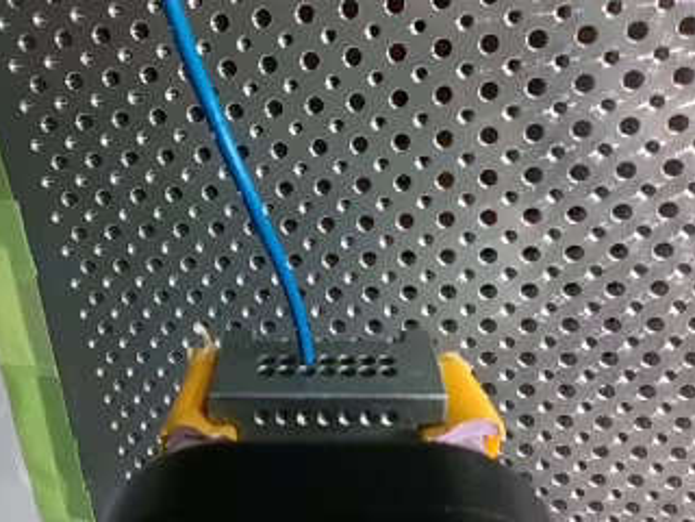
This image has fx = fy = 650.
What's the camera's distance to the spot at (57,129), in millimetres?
Estimated at 335 millimetres.
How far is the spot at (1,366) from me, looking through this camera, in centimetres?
Its depth is about 40.4 centimetres.
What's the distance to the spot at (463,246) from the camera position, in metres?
Somewhere near 0.332 metres.
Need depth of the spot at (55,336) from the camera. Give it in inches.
Its depth is about 15.3 inches.
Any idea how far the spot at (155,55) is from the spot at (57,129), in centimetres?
My estimate is 6.9 centimetres.
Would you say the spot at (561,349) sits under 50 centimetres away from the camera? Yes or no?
yes
